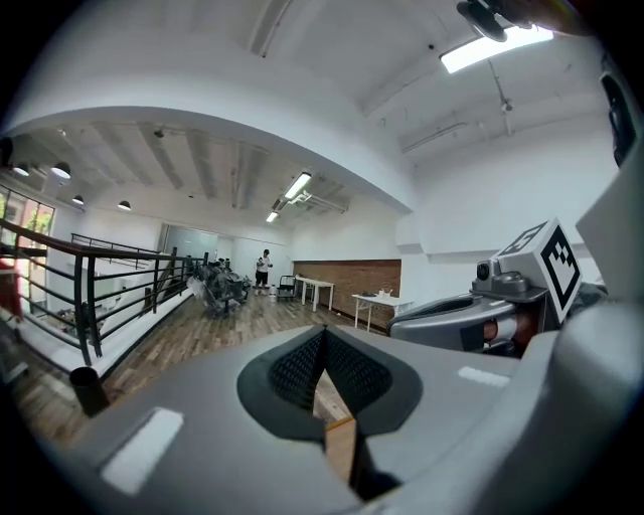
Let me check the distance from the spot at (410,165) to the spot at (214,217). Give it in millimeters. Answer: About 6102 mm.
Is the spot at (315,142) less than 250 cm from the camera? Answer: Yes
